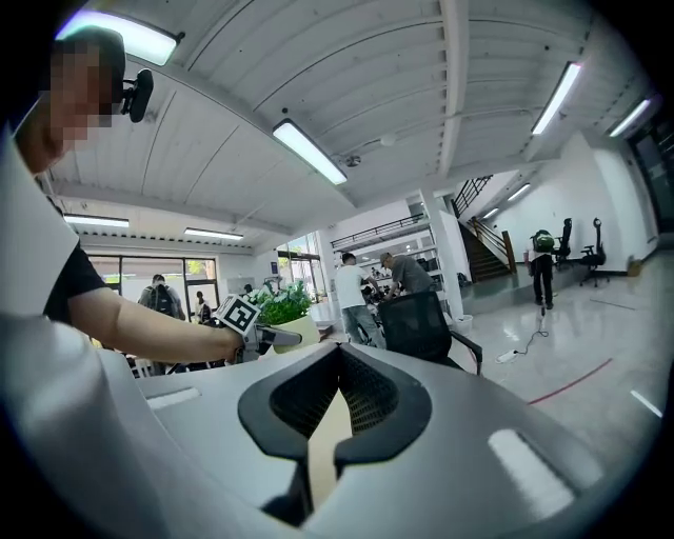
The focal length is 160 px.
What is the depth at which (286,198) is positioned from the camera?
8.892 feet

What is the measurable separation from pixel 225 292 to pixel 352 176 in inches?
160.28

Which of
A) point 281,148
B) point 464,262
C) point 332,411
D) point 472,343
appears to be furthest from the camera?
point 464,262

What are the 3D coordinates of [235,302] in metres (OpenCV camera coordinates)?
(-0.239, 0.090, 0.319)

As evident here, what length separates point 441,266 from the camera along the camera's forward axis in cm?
254.1

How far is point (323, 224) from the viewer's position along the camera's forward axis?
3.732 meters

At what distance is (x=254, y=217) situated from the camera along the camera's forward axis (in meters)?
3.064

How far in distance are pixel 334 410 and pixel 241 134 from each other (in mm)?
2263

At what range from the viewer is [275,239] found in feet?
14.251

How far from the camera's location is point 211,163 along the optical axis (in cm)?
143.5

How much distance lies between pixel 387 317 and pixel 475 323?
219.5 centimetres

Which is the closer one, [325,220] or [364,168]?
[364,168]

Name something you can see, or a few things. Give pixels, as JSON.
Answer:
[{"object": "flower", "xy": [279, 304]}]

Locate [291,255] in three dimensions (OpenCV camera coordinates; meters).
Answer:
(-1.536, -0.253, 4.856)

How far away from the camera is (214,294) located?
149.72 inches

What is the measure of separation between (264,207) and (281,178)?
920 millimetres

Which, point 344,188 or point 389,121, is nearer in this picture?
point 389,121

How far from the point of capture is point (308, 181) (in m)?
2.360
